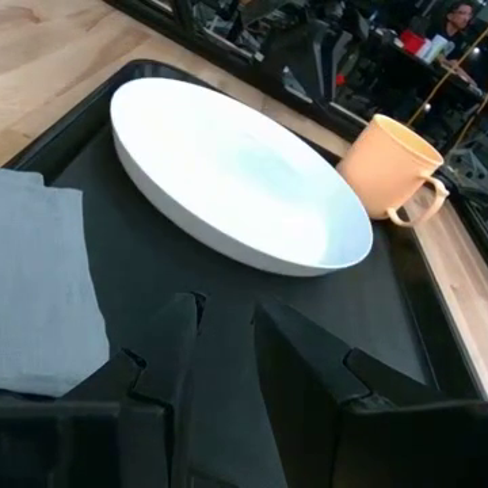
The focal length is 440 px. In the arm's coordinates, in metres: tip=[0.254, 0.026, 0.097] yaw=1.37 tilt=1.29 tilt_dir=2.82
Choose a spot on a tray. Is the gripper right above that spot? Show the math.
Tray: pixel (374, 302)
Going straight down, the gripper lands at: (116, 485)
Error right in the picture ≈ 0.202 m
Error up in the picture ≈ 0.186 m
Picture right, in the arm's axes = (cos(yaw), sin(yaw)) = (cos(1.37), sin(1.37)) = (0.199, 0.980)
Picture up, in the arm's axes = (-sin(yaw), cos(yaw)) = (-0.980, 0.199)
Move = error right * picture right + error up * picture up = 0.202 * (0.199, 0.980) + 0.186 * (-0.980, 0.199) = (-0.142, 0.235) m
New position = tip + move = (0.254, 0.026) + (-0.142, 0.235) = (0.112, 0.261) m
Distance to move = sqrt((-0.142)^2 + 0.235^2) = 0.275 m
Lined up (within 0.02 m)? 0.275 >= 0.02, so no
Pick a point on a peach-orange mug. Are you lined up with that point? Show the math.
Peach-orange mug: pixel (392, 160)
Going straight down, the gripper lands at: (116, 485)
Error right in the picture ≈ 0.220 m
Error up in the picture ≈ 0.322 m
Picture right, in the arm's axes = (cos(yaw), sin(yaw)) = (cos(1.37), sin(1.37)) = (0.199, 0.980)
Picture up, in the arm's axes = (-sin(yaw), cos(yaw)) = (-0.980, 0.199)
Move = error right * picture right + error up * picture up = 0.220 * (0.199, 0.980) + 0.322 * (-0.980, 0.199) = (-0.272, 0.280) m
New position = tip + move = (0.254, 0.026) + (-0.272, 0.280) = (-0.018, 0.306) m
Distance to move = sqrt((-0.272)^2 + 0.280^2) = 0.390 m
Lined up (within 0.02 m)? 0.390 >= 0.02, so no
